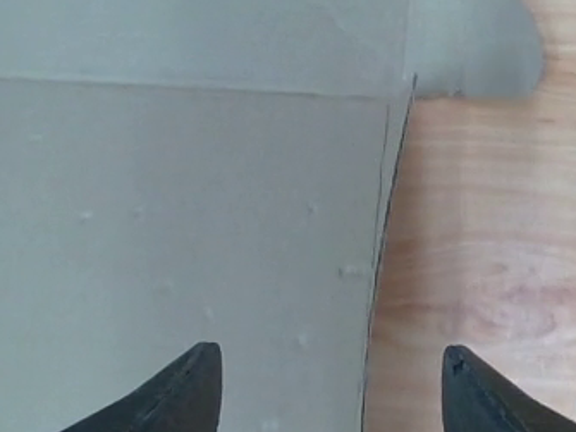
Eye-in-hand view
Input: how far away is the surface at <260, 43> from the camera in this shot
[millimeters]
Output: Approx. 277 millimeters
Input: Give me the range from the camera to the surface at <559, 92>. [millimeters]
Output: Approx. 256 millimeters
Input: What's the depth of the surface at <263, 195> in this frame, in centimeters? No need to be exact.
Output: Approx. 28 centimeters
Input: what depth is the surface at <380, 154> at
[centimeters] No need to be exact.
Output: Approx. 27 centimeters
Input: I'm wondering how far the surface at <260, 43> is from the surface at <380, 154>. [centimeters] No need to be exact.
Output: Approx. 7 centimeters
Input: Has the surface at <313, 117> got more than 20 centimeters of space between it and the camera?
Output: Yep
